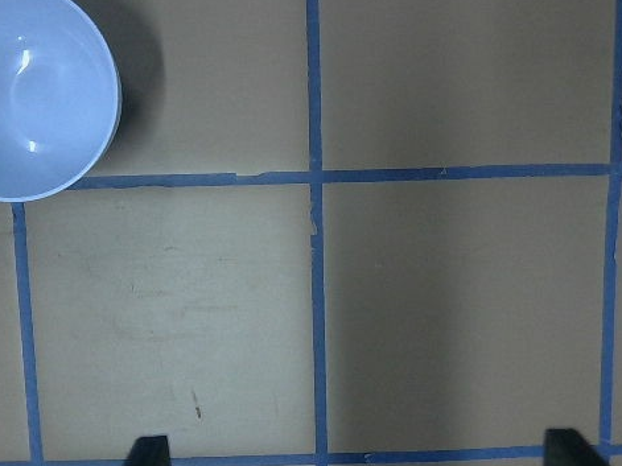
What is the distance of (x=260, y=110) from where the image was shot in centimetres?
48.7

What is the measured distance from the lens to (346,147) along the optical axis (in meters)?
0.49

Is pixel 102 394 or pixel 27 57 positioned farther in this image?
pixel 102 394

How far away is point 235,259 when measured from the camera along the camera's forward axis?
0.50m

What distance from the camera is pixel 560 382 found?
52.0 cm

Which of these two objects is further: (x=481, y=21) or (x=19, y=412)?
(x=19, y=412)

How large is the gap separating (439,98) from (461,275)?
145mm

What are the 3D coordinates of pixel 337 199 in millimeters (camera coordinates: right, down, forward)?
(21, -27, 497)

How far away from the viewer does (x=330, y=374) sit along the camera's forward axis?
51.5cm

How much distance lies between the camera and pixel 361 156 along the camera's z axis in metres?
0.49

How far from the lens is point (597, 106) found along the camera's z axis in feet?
1.61

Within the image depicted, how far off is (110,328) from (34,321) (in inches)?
2.45

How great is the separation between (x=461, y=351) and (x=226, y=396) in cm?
20.1

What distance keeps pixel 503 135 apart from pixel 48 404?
1.436 ft

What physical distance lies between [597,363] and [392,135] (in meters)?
0.26

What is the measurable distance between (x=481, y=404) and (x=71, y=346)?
347mm

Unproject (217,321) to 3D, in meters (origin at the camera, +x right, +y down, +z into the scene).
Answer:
(-0.078, 0.073, 0.508)

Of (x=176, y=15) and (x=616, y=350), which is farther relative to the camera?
(x=616, y=350)

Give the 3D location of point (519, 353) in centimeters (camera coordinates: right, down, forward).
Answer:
(17.5, 10.1, 51.6)

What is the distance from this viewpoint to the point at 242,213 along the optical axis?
1.630ft

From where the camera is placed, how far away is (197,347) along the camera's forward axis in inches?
20.11
